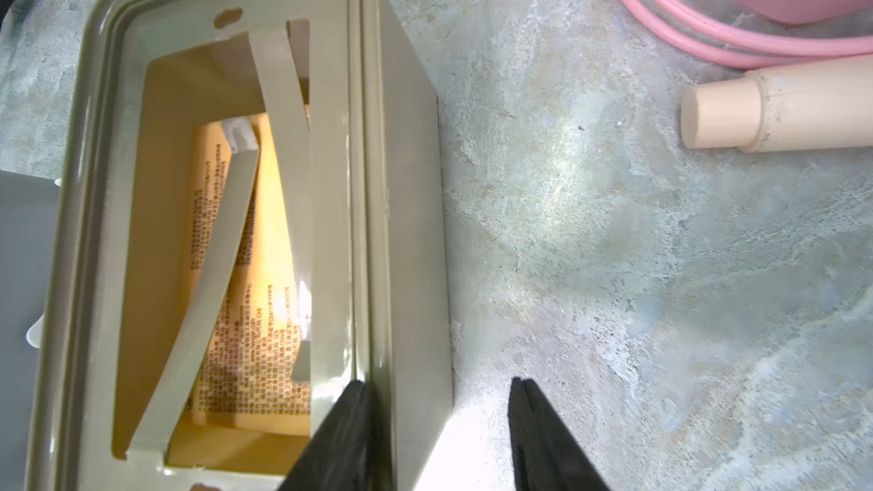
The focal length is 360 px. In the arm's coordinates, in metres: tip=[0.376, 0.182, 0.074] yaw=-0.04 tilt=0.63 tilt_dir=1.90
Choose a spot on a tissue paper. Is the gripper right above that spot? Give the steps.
Tissue paper: pixel (271, 235)
Where the gripper would land: (478, 332)
Offset right in the image ≈ -0.063 m
Offset up in the image ≈ 0.041 m
Image right, in the arm's axes = (cos(yaw), sin(yaw)) = (cos(-0.04), sin(-0.04)) = (0.999, -0.040)
Image up, in the arm's axes = (-sin(yaw), cos(yaw)) = (0.040, 0.999)
Move = offset right × image right + offset up × image up = -0.063 × (0.999, -0.040) + 0.041 × (0.040, 0.999) = (-0.061, 0.043) m
New position = tip + move = (0.376, 0.182) + (-0.061, 0.043) = (0.315, 0.225) m
Distance to move = √((-0.061)² + 0.043²) = 0.075 m
Lined up (within 0.02 m)? 0.075 ≥ 0.02, so no
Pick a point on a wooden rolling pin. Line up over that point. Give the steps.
Wooden rolling pin: pixel (799, 108)
Where the gripper would land: (478, 332)
Offset right in the image ≈ 0.119 m
Offset up in the image ≈ 0.084 m
Image right, in the arm's axes = (cos(yaw), sin(yaw)) = (cos(-0.04), sin(-0.04)) = (0.999, -0.040)
Image up, in the arm's axes = (-sin(yaw), cos(yaw)) = (0.040, 0.999)
Move = offset right × image right + offset up × image up = 0.119 × (0.999, -0.040) + 0.084 × (0.040, 0.999) = (0.122, 0.079) m
New position = tip + move = (0.376, 0.182) + (0.122, 0.079) = (0.498, 0.261) m
Distance to move = √(0.122² + 0.079²) = 0.145 m
Lined up before the move (within 0.02 m)? 0.145 ≥ 0.02, so no
